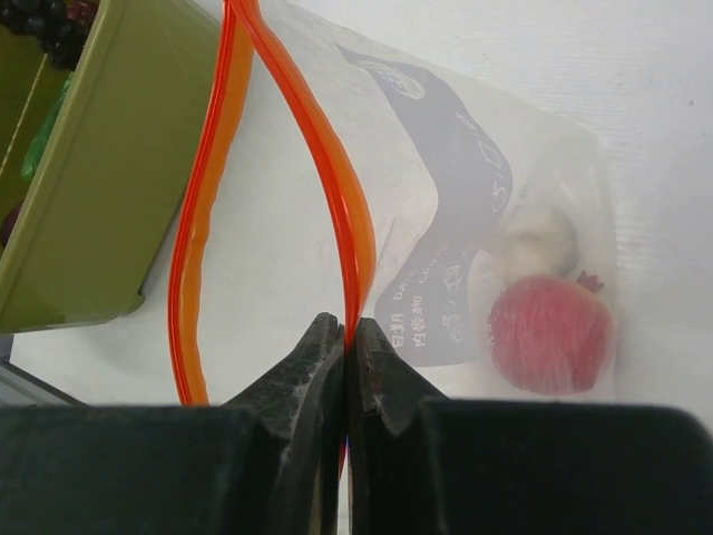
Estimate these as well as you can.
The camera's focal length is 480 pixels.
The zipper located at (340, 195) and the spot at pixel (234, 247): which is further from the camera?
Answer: the spot at pixel (234, 247)
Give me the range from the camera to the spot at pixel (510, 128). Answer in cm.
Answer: 35.7 centimetres
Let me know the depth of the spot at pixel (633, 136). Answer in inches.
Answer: 12.7 inches
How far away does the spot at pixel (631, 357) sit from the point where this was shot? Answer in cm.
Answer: 31.6 centimetres
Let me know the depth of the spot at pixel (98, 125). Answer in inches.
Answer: 14.4 inches
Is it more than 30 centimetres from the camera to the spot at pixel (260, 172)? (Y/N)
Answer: Y
